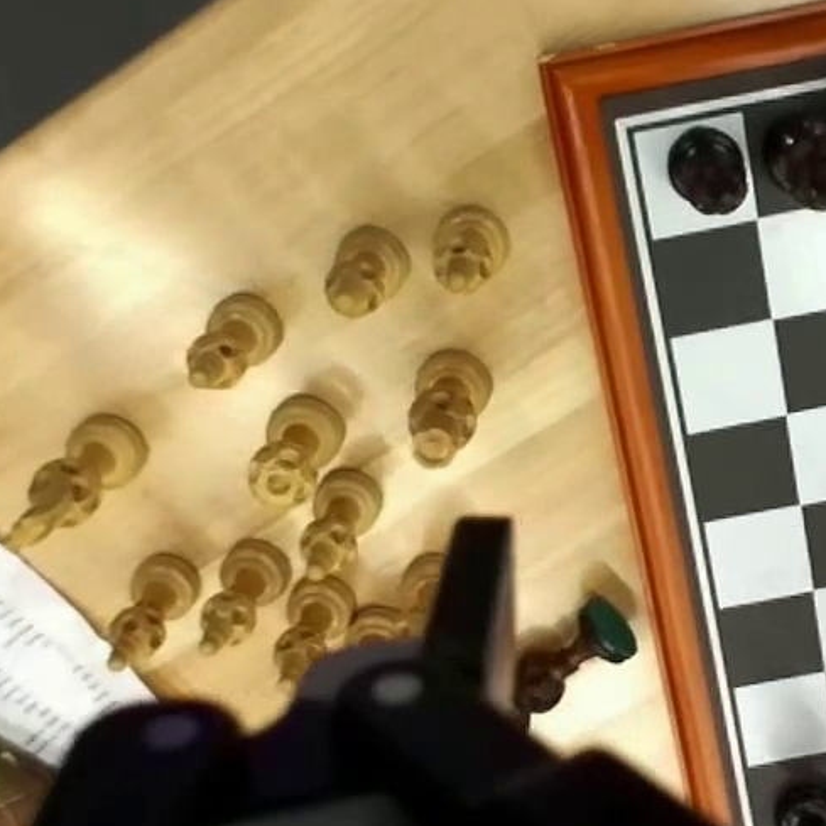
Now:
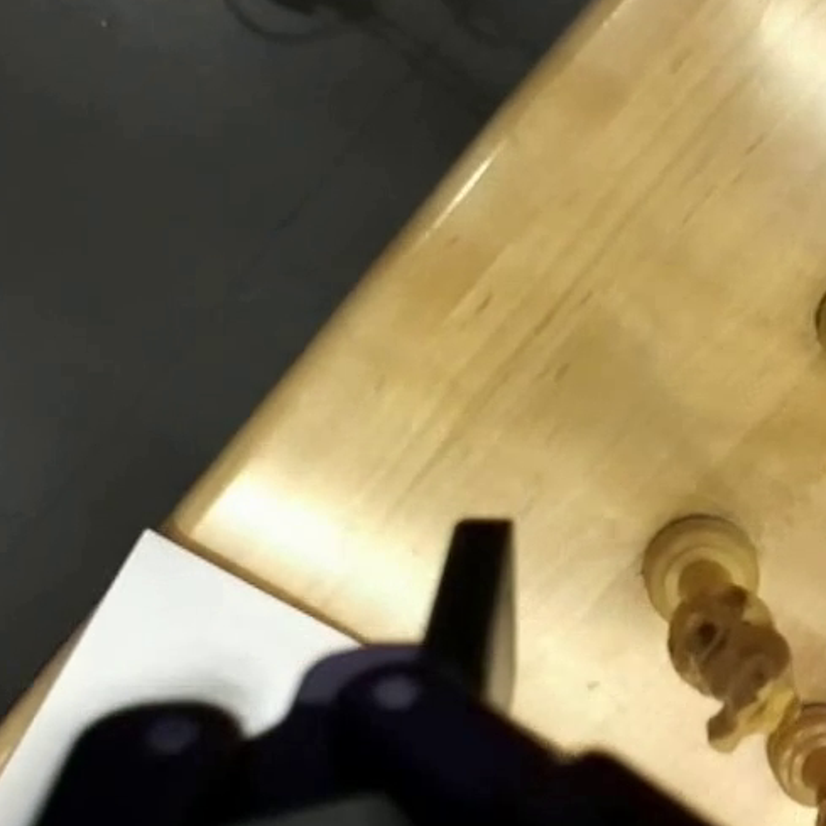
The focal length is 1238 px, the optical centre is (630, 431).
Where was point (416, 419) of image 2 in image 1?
out of view
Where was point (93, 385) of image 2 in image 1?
out of view
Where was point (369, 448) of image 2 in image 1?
out of view
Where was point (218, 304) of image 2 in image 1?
hidden
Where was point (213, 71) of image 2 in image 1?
out of view
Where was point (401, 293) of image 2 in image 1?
out of view
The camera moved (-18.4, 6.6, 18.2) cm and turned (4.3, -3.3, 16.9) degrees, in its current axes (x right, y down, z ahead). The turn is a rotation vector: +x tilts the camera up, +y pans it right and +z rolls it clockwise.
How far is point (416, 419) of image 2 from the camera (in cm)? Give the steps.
Match in image 1: out of view, so can't triangulate
Depth by eye ≈ 31.8 cm
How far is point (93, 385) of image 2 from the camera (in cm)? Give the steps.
Match in image 1: out of view, so can't triangulate
Depth by eye ≈ 133.3 cm
